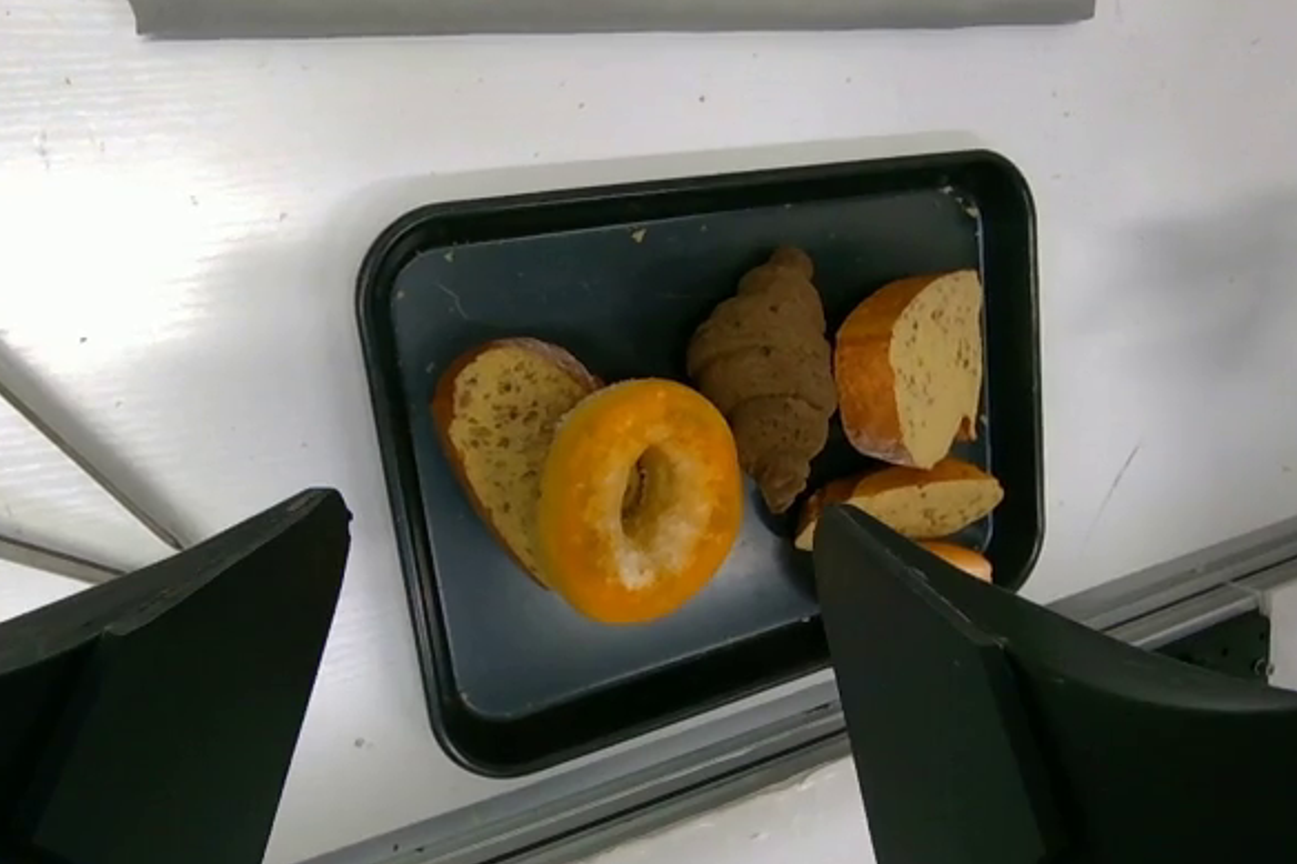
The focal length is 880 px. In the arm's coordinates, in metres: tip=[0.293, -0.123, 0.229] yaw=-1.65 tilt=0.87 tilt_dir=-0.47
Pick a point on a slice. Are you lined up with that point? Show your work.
Slice: pixel (909, 343)
Going straight down, the gripper lands at: (382, 410)
Offset right in the picture ~ 0.220 m
Offset up in the picture ~ 0.026 m
Picture right, in the arm's axes = (cos(yaw), sin(yaw)) = (cos(-1.65), sin(-1.65)) = (-0.079, -0.997)
Picture up, in the arm's axes = (-sin(yaw), cos(yaw)) = (0.997, -0.079)
Move = offset right * picture right + offset up * picture up = 0.220 * (-0.079, -0.997) + 0.026 * (0.997, -0.079) = (0.009, -0.221) m
New position = tip + move = (0.293, -0.123) + (0.009, -0.221) = (0.302, -0.344) m
Distance to move = sqrt(0.009**2 + (-0.221)**2) = 0.221 m
Lined up (within 0.02 m)? 0.221 >= 0.02, so no
